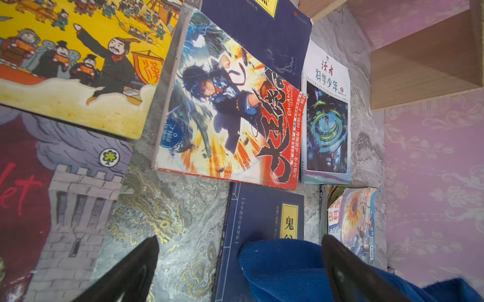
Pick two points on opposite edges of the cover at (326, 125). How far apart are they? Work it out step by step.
True size ≈ 26.0 cm
Endpoints: (326, 54), (326, 183)
Size in pixels = 183 - 54 = 129 px
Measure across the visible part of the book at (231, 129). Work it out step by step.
True size ≈ 14.5 cm
Endpoints: (224, 178), (243, 48)
Size in pixels = √((243 - 224)² + (178 - 48)²) = 131 px
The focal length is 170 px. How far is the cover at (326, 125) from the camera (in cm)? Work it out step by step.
Depth = focal length · true size / size in pixels = 170 · 26.0 / 129 = 34.3 cm
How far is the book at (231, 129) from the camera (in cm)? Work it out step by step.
Depth = focal length · true size / size in pixels = 170 · 14.5 / 131 = 18.8 cm
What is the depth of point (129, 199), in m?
0.147
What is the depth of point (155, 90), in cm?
15.4
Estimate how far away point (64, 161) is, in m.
0.117
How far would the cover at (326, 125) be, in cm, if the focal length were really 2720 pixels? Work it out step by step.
Depth = focal length · true size / size in pixels = 2720 · 26.0 / 129 = 548.2 cm
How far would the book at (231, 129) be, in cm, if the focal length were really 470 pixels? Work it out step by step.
Depth = focal length · true size / size in pixels = 470 · 14.5 / 131 = 52.0 cm
